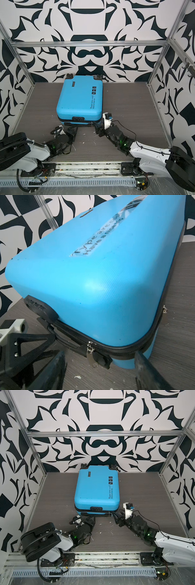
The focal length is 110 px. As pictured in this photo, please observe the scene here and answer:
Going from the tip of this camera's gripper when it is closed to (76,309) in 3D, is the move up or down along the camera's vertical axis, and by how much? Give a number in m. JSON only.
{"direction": "up", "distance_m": 0.035}

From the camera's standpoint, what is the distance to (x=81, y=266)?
102mm

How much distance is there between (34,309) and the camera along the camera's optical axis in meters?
0.170

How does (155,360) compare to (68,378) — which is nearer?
(155,360)

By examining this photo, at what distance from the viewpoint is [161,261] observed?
0.123 meters

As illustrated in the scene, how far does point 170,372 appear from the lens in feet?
0.591

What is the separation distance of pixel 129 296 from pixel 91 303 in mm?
32

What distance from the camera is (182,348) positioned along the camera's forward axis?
196 mm

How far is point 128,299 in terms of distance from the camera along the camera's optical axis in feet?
0.295

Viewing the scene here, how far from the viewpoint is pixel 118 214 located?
17.5 cm

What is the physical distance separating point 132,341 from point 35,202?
839 millimetres

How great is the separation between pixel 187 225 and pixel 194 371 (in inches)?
18.39

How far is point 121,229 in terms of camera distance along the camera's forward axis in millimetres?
124

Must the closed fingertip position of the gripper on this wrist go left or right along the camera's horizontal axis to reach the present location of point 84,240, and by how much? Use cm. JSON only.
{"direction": "left", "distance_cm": 1.9}

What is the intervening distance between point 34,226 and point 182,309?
2.622 feet

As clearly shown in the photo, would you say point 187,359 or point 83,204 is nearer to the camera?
point 187,359

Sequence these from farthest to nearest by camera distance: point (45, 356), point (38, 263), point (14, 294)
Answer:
1. point (14, 294)
2. point (45, 356)
3. point (38, 263)

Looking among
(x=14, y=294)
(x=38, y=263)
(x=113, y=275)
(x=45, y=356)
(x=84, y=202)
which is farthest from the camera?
(x=14, y=294)

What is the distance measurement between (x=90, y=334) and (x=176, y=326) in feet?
0.646

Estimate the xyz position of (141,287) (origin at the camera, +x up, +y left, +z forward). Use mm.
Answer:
(4, -38, 92)

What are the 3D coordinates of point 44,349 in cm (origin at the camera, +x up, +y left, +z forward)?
(-10.2, 10.0, 21.2)

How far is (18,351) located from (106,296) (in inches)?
8.08

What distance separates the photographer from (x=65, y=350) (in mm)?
281

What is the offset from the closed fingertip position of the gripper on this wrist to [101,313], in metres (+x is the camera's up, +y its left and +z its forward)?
(0.034, -0.002, 0.001)

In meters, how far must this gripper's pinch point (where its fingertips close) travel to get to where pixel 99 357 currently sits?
0.063

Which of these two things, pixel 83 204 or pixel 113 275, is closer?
pixel 113 275

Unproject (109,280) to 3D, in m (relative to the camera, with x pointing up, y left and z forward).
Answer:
(0.009, -0.010, 0.088)
